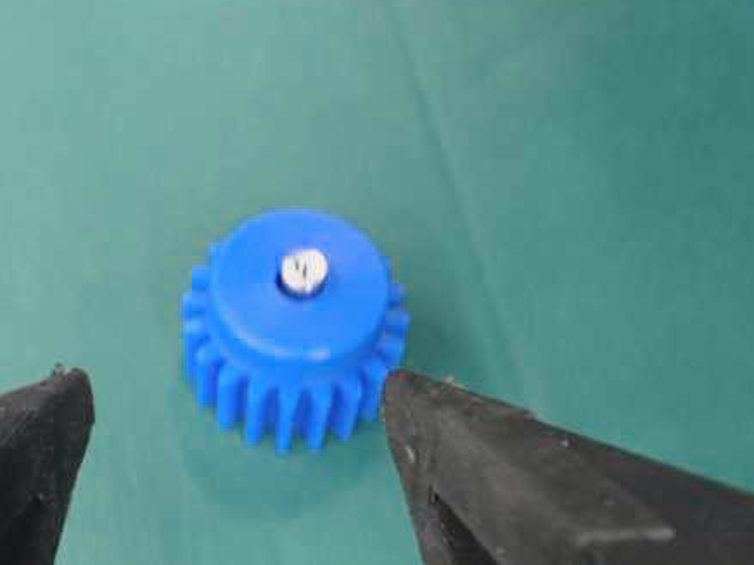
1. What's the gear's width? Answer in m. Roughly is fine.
0.06 meters
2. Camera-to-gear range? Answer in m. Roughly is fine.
0.30 meters
